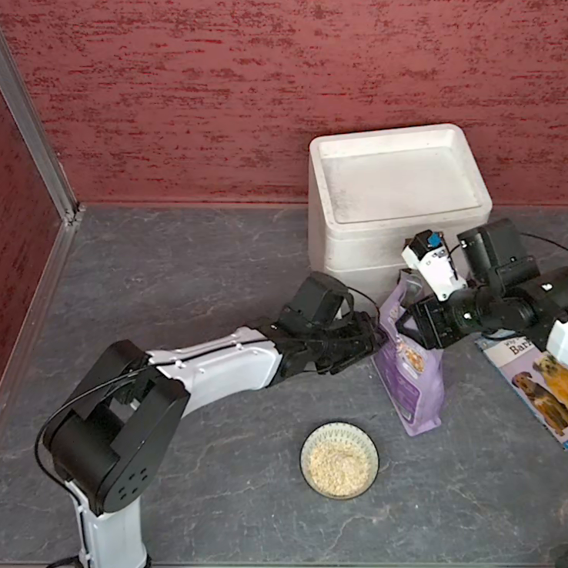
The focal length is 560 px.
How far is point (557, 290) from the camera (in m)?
0.567
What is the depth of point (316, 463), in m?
0.843
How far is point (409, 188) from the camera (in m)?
0.930
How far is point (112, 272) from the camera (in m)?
1.121
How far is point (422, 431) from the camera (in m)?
0.905
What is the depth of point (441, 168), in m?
0.958
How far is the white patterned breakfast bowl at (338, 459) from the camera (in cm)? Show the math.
Edge pixels: (298, 459), (379, 459)
Physical span ≈ 12.2 cm
Span in the image = 379 - 298 = 81 px
Distance = focal length · physical span / span in the image = 560 · 12.2 / 81 = 84.3 cm
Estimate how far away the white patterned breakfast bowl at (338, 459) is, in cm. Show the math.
Edge pixels: (338, 419), (338, 499)
Physical span ≈ 11.3 cm
Span in the image = 499 - 419 = 80 px
Distance = focal length · physical span / span in the image = 560 · 11.3 / 80 = 79.1 cm
